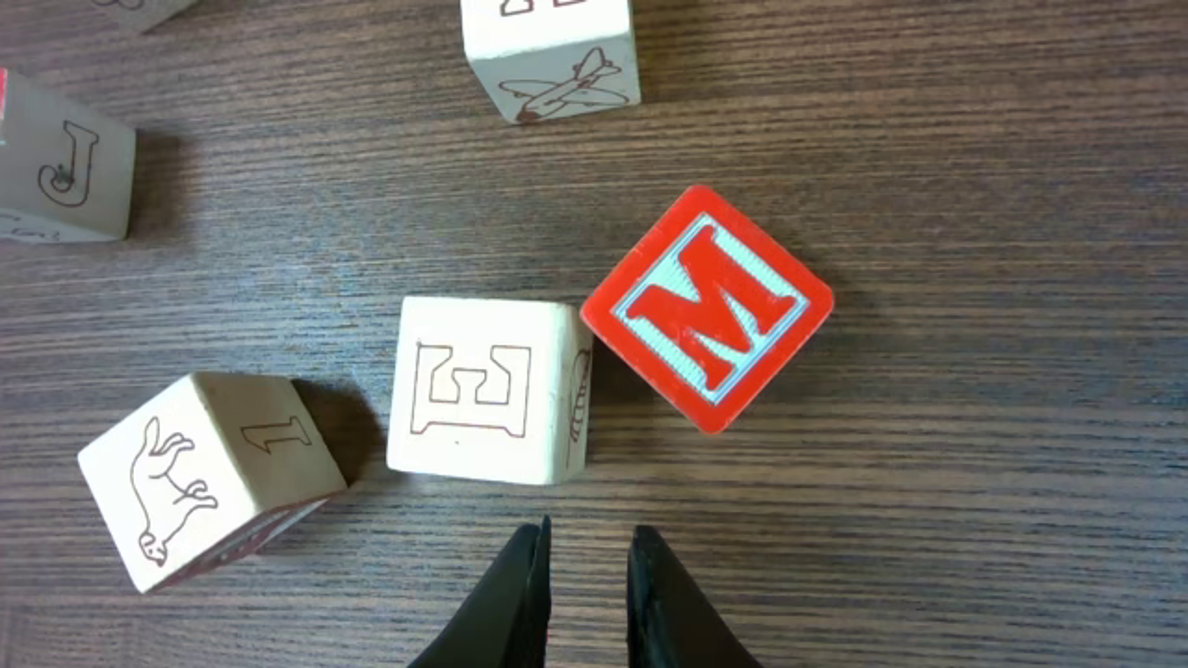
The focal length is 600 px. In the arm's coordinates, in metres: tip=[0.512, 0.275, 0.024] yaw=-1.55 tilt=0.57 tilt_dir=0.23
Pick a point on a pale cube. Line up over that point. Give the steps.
Pale cube: at (550, 47)
Spot straight below the gripper: (608, 517)
Offset right in the image ≈ -0.007 m
Offset up in the image ≈ 0.086 m
Image right, in the arm's axes = (cos(yaw), sin(yaw)) = (cos(-1.55), sin(-1.55)) = (0.021, -1.000)
Image up, in the arm's axes = (-sin(yaw), cos(yaw)) = (1.000, 0.021)
Move = offset right × image right + offset up × image up = -0.007 × (0.021, -1.000) + 0.086 × (1.000, 0.021) = (0.086, 0.009) m
Target = tip + move = (0.512, 0.275) + (0.086, 0.009) = (0.598, 0.284) m
Length of the move = √(0.086² + 0.009²) = 0.086 m
Lined up already (within 0.02 m)? 0.086 ≥ 0.02, so no
